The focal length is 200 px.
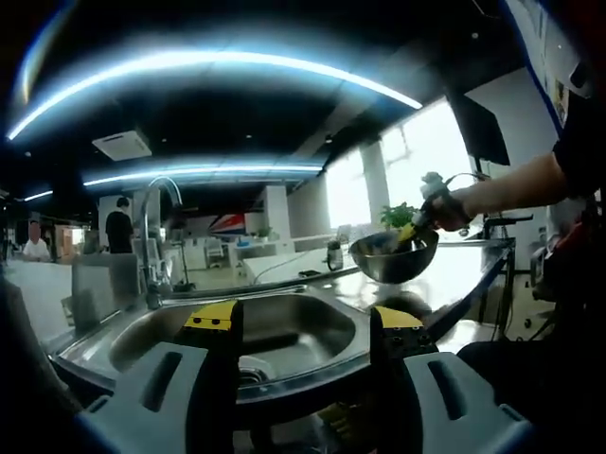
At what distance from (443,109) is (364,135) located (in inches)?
61.00

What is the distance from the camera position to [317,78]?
73.51 inches

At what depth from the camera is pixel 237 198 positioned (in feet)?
15.503

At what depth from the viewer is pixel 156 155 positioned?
2.636 meters

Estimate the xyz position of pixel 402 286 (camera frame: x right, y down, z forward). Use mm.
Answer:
(210, 139, 402)

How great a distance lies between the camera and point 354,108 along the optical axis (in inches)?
95.55

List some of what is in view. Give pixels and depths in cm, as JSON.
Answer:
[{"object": "flat steel worktop", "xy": [454, 274], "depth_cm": 37.2}, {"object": "round drain", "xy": [247, 372], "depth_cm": 32.7}, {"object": "sink", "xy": [251, 331], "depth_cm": 42.7}]

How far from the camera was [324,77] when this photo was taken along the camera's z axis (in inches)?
72.45

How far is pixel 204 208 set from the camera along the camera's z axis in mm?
4413

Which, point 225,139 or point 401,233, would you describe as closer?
point 401,233

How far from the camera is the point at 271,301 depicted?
17.85 inches

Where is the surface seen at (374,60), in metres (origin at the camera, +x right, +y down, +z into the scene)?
(0.666, -1.690, 1.457)

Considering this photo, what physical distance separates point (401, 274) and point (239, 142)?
10.787ft

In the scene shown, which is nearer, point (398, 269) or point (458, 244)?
point (398, 269)

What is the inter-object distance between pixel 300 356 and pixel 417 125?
2.834 metres

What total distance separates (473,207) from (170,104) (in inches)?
117.21

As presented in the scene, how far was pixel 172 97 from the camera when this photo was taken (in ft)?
5.440

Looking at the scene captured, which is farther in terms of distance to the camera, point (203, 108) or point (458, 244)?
point (203, 108)
